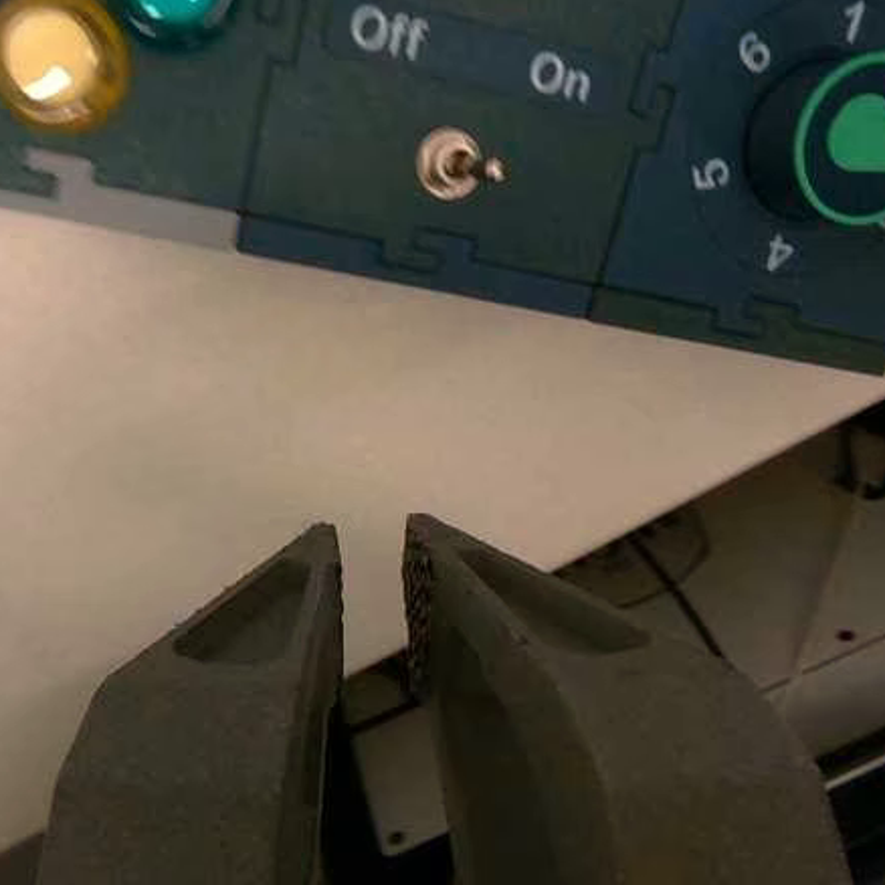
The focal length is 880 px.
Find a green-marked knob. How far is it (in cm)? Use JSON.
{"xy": [869, 142], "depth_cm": 22.5}
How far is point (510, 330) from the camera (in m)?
0.341
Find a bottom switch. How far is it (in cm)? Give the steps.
Position in the image: (451, 162)
Edge pixels: (422, 140), (476, 186)
Size in pixels = sqrt((476 - 422)^2 + (186 - 140)^2) = 71 px
Real size: about 1.9 cm
Depth = focal length * real size / size in pixels = 880 * 1.9 / 71 = 23.5 cm
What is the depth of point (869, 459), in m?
0.428
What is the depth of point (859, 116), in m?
0.222
